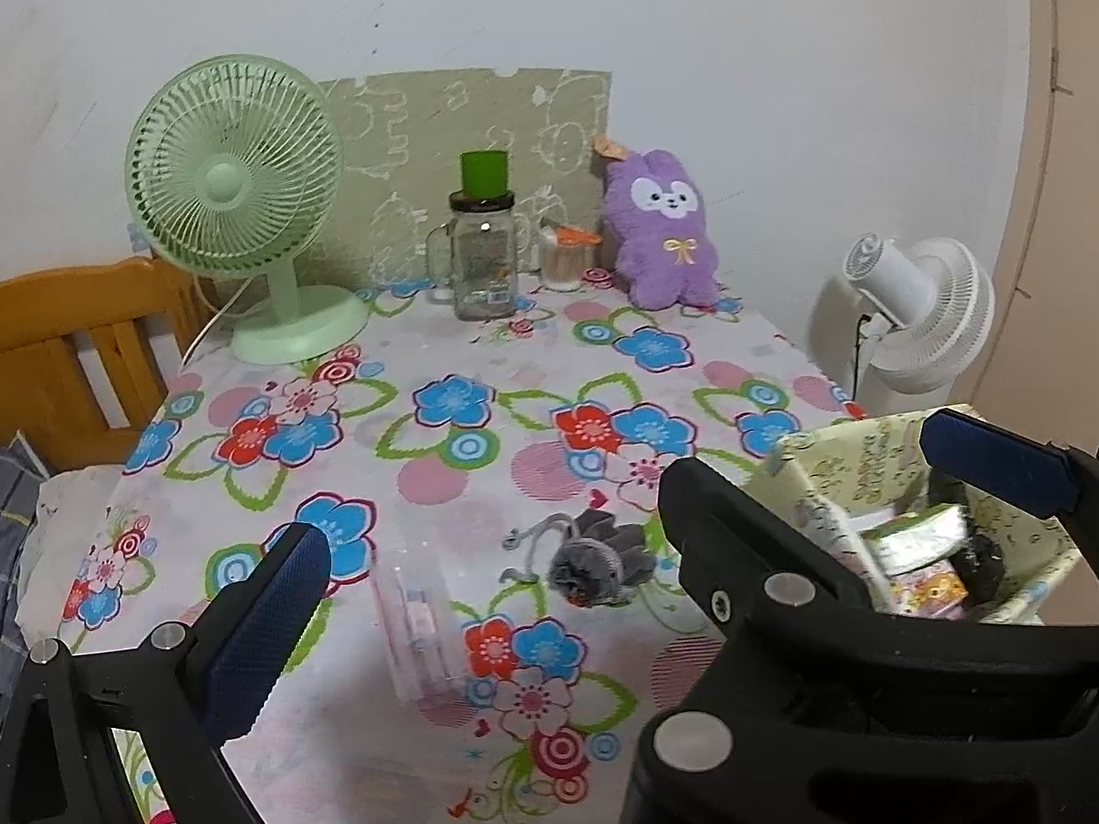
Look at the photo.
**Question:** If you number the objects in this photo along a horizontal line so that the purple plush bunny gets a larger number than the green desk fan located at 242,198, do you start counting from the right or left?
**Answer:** Left

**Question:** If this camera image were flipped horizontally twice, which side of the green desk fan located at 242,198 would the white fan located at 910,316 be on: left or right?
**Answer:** Right

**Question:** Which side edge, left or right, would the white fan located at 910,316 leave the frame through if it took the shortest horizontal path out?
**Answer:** Right

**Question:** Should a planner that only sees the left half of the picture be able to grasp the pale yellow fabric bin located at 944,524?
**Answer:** No

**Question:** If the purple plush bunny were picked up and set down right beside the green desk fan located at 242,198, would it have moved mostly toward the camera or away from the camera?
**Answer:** Toward the camera

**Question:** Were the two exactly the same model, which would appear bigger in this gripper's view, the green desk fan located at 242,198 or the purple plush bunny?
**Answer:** The green desk fan

